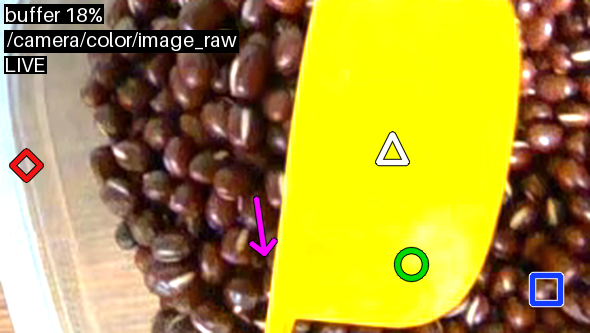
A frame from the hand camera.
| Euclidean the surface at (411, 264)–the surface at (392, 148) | 1.7 cm |
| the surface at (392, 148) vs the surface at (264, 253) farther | the surface at (264, 253) |
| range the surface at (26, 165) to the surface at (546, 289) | 9.4 cm |
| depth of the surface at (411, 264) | 10.0 cm |
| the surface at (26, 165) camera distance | 11.2 cm |
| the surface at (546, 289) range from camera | 12.5 cm |
